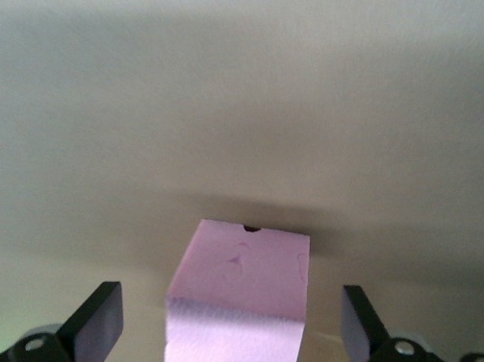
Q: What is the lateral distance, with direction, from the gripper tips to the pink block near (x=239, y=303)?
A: Something like 0.3 centimetres to the right.
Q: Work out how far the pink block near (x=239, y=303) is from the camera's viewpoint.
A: The depth is 15.4 centimetres.
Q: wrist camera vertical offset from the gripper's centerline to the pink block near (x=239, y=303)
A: Nudge it 0.5 centimetres up.
